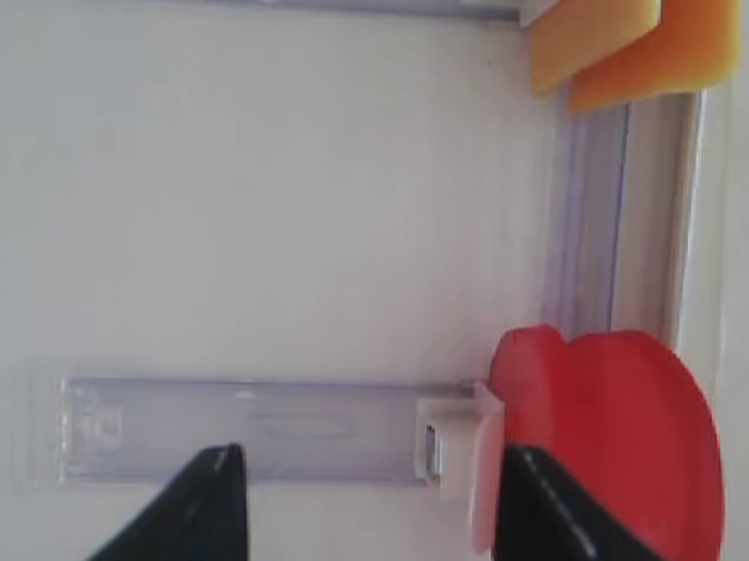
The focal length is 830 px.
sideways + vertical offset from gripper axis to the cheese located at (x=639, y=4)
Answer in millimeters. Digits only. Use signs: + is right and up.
(59, 61)
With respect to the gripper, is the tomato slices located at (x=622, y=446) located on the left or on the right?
right
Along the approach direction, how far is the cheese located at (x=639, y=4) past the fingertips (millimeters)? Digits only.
88
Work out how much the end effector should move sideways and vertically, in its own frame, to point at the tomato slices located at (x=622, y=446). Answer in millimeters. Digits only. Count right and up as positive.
(64, -44)
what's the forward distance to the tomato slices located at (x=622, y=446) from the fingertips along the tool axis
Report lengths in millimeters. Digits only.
79
